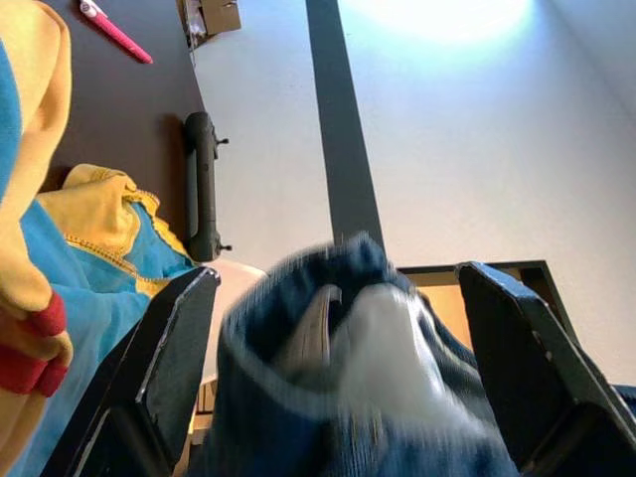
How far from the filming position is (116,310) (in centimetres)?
22.0

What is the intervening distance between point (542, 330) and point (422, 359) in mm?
41

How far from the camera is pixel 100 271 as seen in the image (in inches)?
10.40

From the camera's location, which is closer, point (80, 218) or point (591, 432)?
point (591, 432)

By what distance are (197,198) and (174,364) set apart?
0.50 m

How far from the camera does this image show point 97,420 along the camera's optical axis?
0.06 metres

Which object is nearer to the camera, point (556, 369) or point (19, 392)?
point (556, 369)

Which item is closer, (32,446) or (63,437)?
(63,437)

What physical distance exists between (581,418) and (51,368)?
0.567 feet

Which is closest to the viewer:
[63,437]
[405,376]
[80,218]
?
[63,437]

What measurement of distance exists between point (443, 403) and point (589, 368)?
0.04 m

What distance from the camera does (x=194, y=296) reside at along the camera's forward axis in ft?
0.30

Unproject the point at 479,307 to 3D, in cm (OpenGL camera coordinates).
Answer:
(4.0, -1.7, -10.1)

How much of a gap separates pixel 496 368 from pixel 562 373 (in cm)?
2.1

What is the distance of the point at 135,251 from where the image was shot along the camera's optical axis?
0.32 metres

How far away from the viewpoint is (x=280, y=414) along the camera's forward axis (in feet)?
0.30

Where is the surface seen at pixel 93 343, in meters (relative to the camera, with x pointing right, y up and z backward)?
(-0.109, -0.051, -0.195)

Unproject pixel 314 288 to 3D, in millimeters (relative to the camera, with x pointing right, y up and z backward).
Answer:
(-2, -17, -141)

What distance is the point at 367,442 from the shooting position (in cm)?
8.4

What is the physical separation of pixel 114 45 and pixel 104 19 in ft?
0.09

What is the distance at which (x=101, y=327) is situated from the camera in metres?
0.20

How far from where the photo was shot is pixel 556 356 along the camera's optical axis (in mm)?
72

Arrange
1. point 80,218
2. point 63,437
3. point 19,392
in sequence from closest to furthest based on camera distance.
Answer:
point 63,437 < point 19,392 < point 80,218
